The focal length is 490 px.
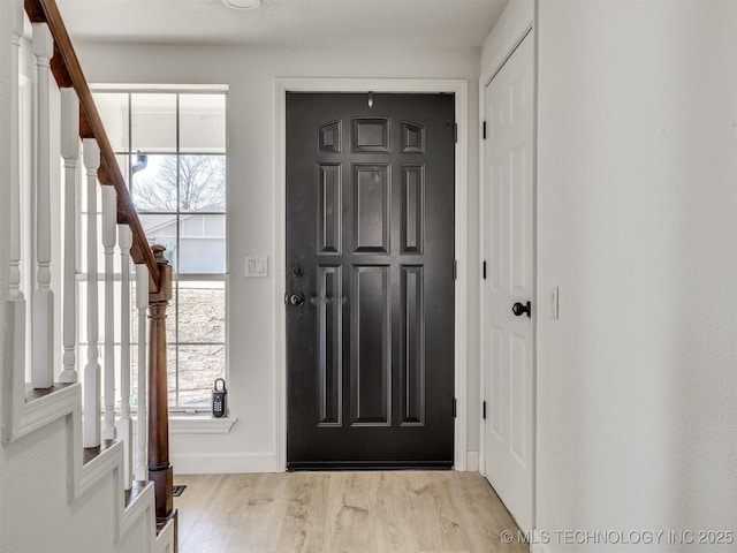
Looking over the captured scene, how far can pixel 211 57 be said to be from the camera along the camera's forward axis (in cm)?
271

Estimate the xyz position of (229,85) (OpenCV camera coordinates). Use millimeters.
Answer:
(-771, -1059, 2723)

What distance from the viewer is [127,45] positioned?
2.69 metres

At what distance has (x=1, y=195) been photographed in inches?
35.3

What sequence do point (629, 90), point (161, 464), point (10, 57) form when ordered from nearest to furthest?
1. point (10, 57)
2. point (629, 90)
3. point (161, 464)

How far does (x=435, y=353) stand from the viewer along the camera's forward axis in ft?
9.08

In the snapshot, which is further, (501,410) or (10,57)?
(501,410)

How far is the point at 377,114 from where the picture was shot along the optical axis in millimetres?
2748

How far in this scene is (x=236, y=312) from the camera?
8.96 ft

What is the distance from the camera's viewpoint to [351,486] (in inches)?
99.7

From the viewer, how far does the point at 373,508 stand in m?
2.30

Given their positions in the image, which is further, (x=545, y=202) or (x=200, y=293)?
(x=200, y=293)

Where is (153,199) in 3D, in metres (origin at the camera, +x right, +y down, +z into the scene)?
(-1.21, -0.43, 2.76)

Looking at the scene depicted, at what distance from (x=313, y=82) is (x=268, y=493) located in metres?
2.19

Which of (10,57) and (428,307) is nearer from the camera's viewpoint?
(10,57)

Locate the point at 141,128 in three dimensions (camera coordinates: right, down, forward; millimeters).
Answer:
(-1283, -834, 2764)

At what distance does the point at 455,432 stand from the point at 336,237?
128 centimetres

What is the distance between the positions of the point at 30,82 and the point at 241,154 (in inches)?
43.6

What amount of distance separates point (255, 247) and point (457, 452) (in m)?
1.61

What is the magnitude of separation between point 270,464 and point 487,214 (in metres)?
1.81

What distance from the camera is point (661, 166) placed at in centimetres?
110

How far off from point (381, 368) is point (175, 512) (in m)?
1.29

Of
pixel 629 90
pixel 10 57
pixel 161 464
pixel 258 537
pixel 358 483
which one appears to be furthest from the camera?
pixel 358 483
